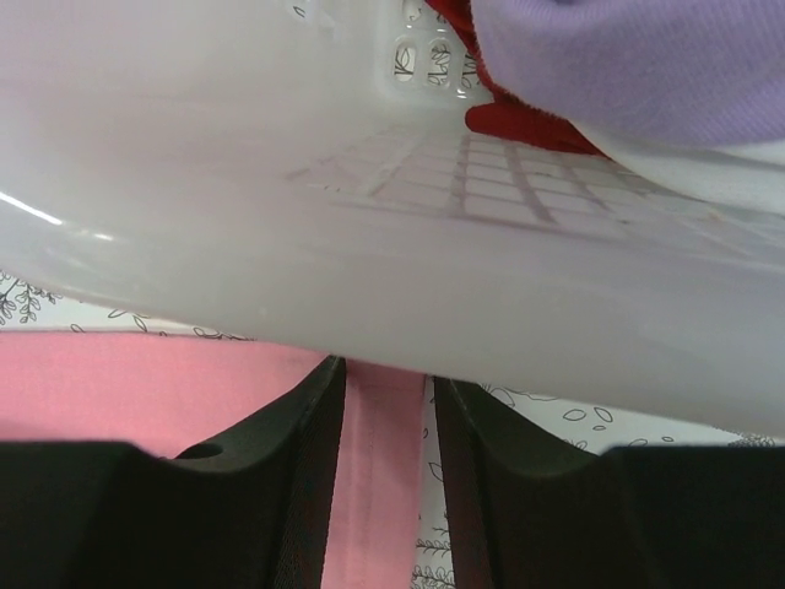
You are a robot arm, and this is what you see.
Operator: Left or right: where is the pink cloth at (160, 393) relative to the jaws?
Robot: left
